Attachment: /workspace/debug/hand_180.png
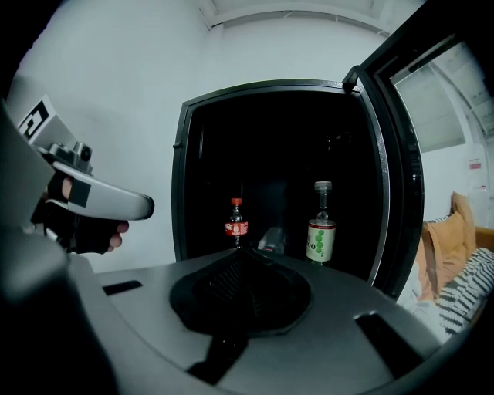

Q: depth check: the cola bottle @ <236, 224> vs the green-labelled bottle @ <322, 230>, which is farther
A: The cola bottle.
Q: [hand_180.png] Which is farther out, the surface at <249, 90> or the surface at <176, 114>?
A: The surface at <176, 114>.
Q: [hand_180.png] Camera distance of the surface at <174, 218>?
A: Roughly 7.7 in.
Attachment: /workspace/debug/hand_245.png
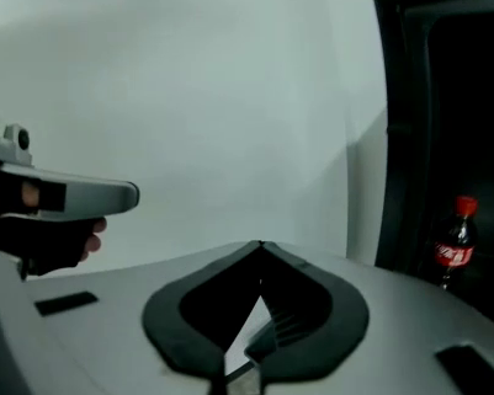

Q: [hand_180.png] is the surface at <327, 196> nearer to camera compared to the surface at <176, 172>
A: Nope.
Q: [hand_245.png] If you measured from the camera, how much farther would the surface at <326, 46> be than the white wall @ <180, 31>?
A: Roughly 2.7 in.
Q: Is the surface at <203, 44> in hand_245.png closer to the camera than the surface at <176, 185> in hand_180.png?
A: Nope.
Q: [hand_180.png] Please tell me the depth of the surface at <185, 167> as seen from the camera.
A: Roughly 7.7 in.
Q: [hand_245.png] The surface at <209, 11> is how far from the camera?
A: Roughly 11.0 in.
